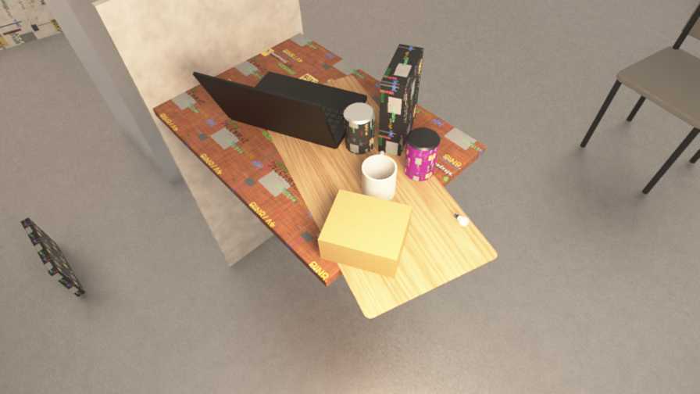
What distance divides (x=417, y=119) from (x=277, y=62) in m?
0.487

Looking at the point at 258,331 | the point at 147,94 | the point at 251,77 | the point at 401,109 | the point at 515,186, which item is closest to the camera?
the point at 401,109

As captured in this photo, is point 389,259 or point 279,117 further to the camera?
point 279,117

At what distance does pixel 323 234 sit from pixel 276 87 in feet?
1.881

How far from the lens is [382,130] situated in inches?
39.61

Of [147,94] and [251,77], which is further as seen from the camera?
[251,77]

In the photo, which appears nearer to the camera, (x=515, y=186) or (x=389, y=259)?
(x=389, y=259)

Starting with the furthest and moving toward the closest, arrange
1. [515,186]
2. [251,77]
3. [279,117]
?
[515,186], [251,77], [279,117]

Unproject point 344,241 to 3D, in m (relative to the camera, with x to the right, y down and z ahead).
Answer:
(-0.011, 0.087, 0.818)

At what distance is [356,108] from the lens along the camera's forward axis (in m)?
1.004

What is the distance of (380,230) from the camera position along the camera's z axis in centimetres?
83.2

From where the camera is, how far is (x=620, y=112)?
2460 mm

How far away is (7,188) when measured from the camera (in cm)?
223.8

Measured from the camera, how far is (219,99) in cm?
105.0

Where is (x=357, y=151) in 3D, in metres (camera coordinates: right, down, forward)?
(0.018, -0.113, 1.048)

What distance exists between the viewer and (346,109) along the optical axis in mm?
1002

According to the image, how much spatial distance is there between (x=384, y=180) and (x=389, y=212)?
79mm

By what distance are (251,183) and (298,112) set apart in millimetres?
210

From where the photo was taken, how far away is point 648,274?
1828mm

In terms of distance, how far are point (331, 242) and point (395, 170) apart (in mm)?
221

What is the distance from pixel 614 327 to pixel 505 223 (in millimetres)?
599

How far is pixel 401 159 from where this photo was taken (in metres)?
1.049

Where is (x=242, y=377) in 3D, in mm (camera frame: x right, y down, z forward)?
(-409, 686, 1617)
